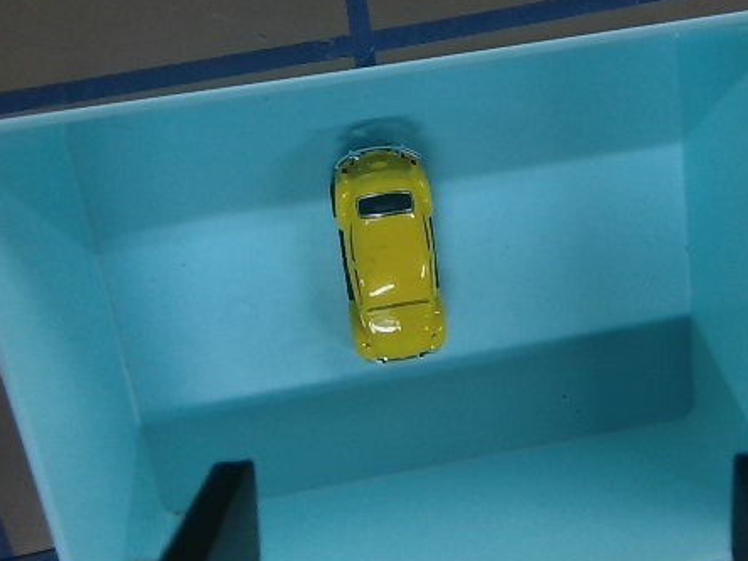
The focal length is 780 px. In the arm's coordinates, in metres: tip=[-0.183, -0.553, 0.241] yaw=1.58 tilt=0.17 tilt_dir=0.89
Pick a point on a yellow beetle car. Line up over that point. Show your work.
Yellow beetle car: pixel (381, 192)
Going straight down, the gripper lands at: (400, 233)
Gap right in the image ≈ -0.008 m
Gap up in the image ≈ 0.019 m
Image right, in the arm's axes = (cos(yaw), sin(yaw)) = (cos(1.58), sin(1.58)) = (-0.009, 1.000)
Image up, in the arm's axes = (-sin(yaw), cos(yaw)) = (-1.000, -0.009)
Move = gap right × image right + gap up × image up = -0.008 × (-0.009, 1.000) + 0.019 × (-1.000, -0.009) = (-0.019, -0.008) m
Target = tip + move = (-0.183, -0.553) + (-0.019, -0.008) = (-0.202, -0.561) m
Length of the move = √((-0.019)² + (-0.008)²) = 0.021 m
Lined up to begin with (within 0.02 m)? 0.021 ≥ 0.02, so no
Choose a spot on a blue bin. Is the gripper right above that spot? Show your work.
Blue bin: pixel (620, 174)
Going straight down, the gripper lands at: (400, 233)
Gap right in the image ≈ 0.117 m
Gap up in the image ≈ 0.016 m
Image right, in the arm's axes = (cos(yaw), sin(yaw)) = (cos(1.58), sin(1.58)) = (-0.009, 1.000)
Image up, in the arm's axes = (-sin(yaw), cos(yaw)) = (-1.000, -0.009)
Move = gap right × image right + gap up × image up = 0.117 × (-0.009, 1.000) + 0.016 × (-1.000, -0.009) = (-0.017, 0.117) m
Target = tip + move = (-0.183, -0.553) + (-0.017, 0.117) = (-0.200, -0.436) m
Length of the move = √((-0.017)² + 0.117²) = 0.118 m
Lined up (within 0.02 m)? 0.118 ≥ 0.02, so no
